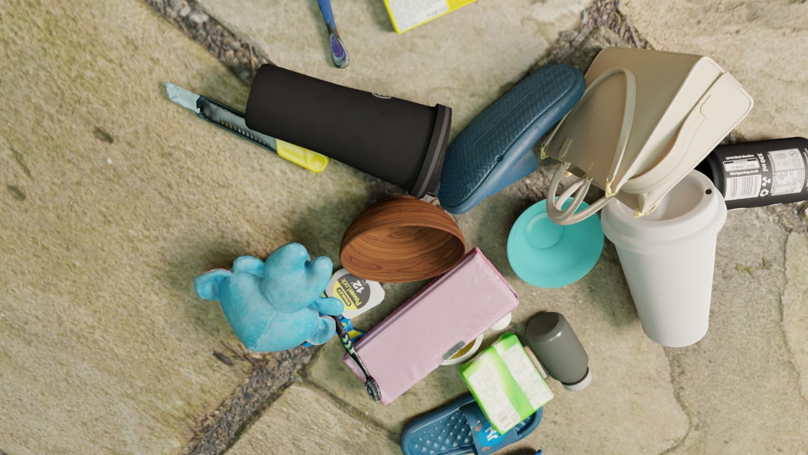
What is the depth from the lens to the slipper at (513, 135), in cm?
66.1
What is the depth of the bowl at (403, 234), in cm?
68.8
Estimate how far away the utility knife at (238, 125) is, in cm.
66.1
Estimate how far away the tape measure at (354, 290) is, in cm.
74.1
